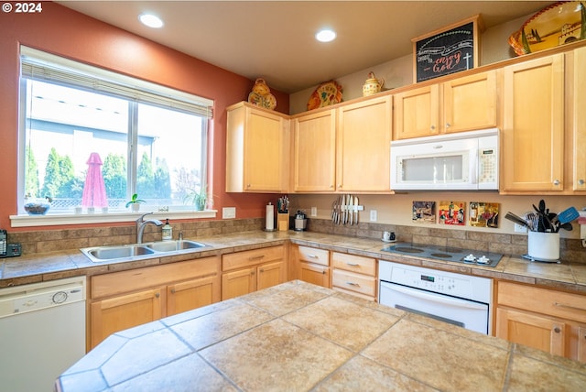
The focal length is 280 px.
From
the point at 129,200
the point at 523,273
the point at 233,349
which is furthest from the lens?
the point at 129,200

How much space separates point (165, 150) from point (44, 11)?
121cm

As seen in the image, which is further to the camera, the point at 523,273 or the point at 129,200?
the point at 129,200

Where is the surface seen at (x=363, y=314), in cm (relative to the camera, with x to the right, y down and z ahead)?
(25, 43, 101)

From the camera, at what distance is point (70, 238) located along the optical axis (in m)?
2.01

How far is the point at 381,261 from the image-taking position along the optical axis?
216cm

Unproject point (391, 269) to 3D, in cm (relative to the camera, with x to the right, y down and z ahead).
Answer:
(74, 55, 210)

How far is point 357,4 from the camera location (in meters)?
1.93

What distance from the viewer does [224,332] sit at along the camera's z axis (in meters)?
0.87

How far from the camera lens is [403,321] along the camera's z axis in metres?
0.95

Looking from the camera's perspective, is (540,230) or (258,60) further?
(258,60)

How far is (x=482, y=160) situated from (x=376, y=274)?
3.61 ft

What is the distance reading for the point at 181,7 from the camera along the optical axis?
1.97m

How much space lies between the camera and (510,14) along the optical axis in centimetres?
203

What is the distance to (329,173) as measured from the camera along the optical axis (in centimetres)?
288

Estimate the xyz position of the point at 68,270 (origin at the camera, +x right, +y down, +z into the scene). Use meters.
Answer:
(-1.22, 0.40, 1.52)

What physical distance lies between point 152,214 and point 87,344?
1083 millimetres

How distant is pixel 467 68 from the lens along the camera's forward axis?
83.7 inches

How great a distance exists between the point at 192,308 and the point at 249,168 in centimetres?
138

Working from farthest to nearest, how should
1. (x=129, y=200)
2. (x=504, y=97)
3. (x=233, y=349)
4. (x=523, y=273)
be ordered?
(x=129, y=200)
(x=504, y=97)
(x=523, y=273)
(x=233, y=349)

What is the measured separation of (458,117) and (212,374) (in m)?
2.24

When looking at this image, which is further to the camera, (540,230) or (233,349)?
(540,230)

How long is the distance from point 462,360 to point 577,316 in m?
1.26
